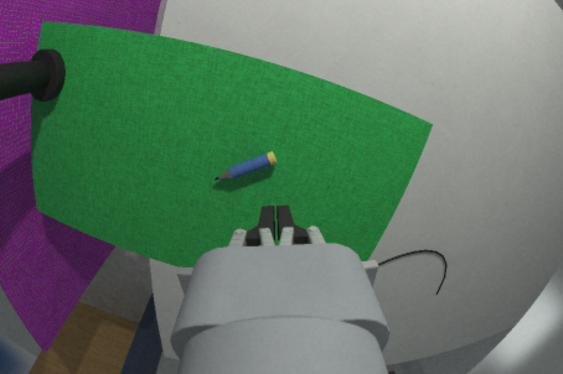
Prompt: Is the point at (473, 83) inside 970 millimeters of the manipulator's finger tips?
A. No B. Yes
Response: B. Yes

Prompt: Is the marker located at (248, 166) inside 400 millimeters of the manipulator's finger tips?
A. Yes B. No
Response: A. Yes

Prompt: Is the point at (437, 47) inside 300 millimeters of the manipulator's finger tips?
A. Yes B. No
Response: B. No

